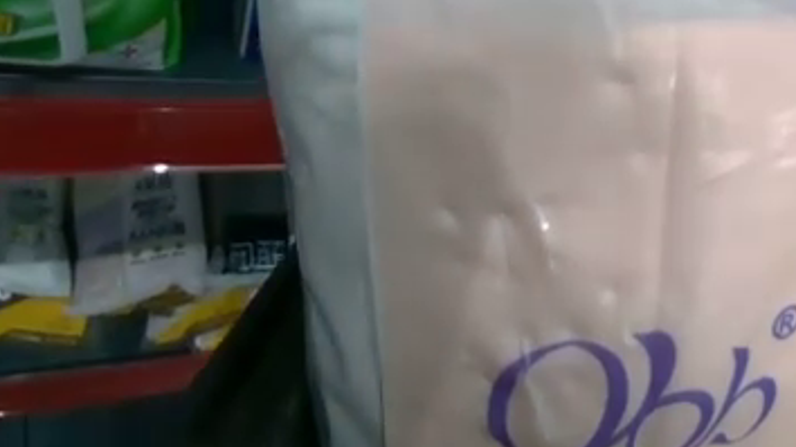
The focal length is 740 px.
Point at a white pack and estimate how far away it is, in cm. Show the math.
Position in the image: (138, 207)
Edges: (77, 243), (203, 243)
Size in the image = 203 − 77 = 126 px
Real size ≈ 11.5 cm
Distance = focal length × real size ÷ size in the image = 740 × 11.5 ÷ 126 = 67.5 cm
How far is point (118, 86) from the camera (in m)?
0.34
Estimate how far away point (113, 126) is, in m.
0.34
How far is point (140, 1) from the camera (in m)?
0.29
